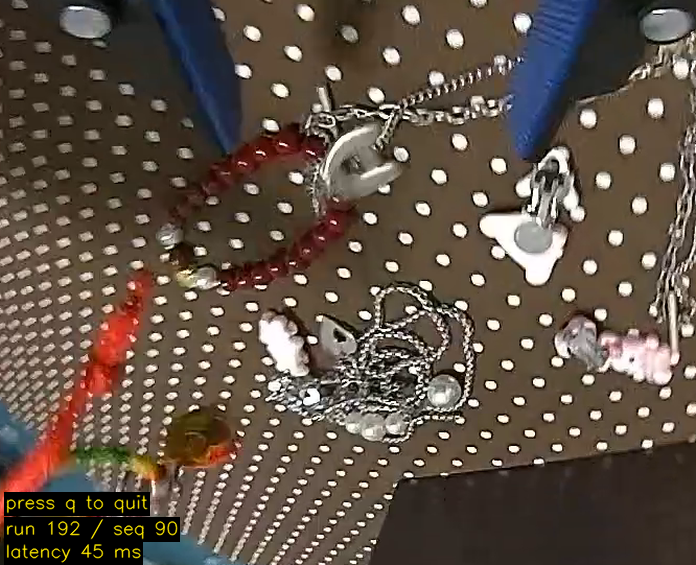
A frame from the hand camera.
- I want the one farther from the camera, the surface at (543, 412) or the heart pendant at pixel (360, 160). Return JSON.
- {"result": "surface at (543, 412)"}
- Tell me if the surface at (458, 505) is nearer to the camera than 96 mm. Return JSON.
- {"result": false}
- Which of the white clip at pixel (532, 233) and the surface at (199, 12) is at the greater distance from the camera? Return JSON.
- {"result": "white clip at pixel (532, 233)"}
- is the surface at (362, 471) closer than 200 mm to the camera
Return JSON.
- {"result": false}
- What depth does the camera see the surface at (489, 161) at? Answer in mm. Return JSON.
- {"result_mm": 157}
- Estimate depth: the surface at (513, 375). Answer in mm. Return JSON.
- {"result_mm": 201}
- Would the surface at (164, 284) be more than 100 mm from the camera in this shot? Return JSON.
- {"result": true}
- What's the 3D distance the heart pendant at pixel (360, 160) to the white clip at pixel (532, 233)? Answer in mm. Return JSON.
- {"result_mm": 49}
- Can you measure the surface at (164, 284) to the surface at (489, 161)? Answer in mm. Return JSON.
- {"result_mm": 132}
